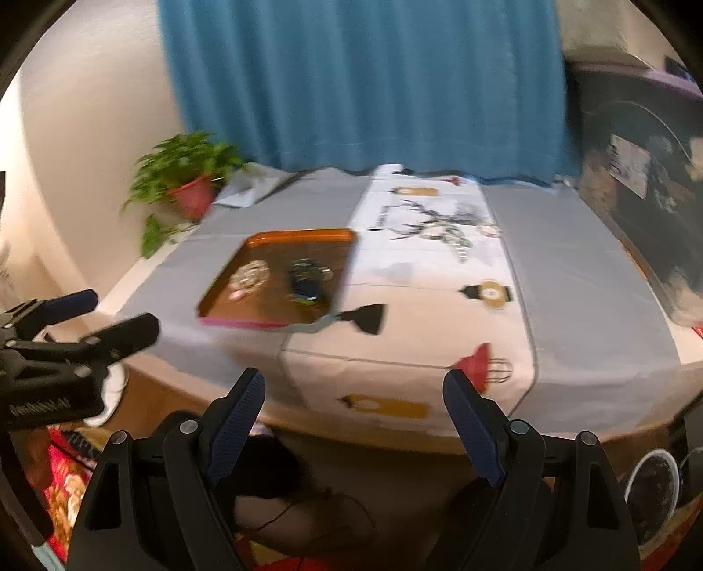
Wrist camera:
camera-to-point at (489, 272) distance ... 0.390 metres
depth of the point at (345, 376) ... 0.321 metres
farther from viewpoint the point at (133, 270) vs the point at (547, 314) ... the point at (133, 270)
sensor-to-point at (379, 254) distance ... 0.463 metres
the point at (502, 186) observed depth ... 0.640 metres
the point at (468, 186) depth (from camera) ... 0.650 metres
